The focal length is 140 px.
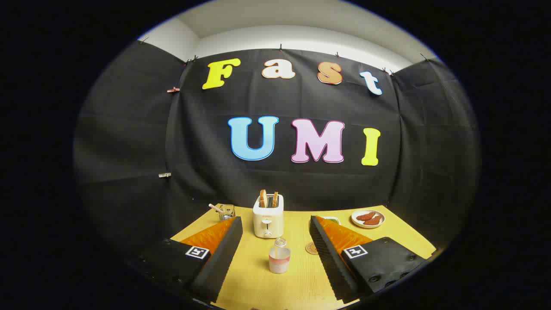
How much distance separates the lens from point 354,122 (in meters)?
0.86

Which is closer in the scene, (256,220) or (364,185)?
(256,220)

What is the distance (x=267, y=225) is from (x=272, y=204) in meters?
0.11

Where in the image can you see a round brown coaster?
(312, 248)

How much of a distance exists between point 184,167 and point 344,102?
1221mm

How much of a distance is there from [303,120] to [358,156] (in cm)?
47.8

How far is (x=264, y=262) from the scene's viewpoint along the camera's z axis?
1.159 feet

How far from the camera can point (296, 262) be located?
356 millimetres

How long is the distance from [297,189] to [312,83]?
82.6cm

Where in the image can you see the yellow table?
(258,284)

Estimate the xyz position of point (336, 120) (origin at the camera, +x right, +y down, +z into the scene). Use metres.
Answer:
(0.384, -0.305, 0.851)

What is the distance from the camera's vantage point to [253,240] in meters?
0.49

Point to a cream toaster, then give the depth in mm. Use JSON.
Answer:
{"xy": [268, 218], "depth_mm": 481}

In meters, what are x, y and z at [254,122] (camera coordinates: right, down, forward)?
(-0.148, -0.265, 0.816)

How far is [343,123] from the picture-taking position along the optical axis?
85.4 centimetres

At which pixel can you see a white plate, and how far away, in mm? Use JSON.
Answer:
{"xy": [367, 218], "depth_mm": 593}

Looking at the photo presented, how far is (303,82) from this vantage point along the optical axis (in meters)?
0.82

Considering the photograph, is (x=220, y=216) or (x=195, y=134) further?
(x=195, y=134)

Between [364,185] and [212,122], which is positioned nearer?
[212,122]

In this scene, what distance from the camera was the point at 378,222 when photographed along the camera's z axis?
20.82 inches

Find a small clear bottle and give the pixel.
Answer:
[279, 257]

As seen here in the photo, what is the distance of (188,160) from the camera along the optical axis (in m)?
0.80

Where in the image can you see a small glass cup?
(227, 212)
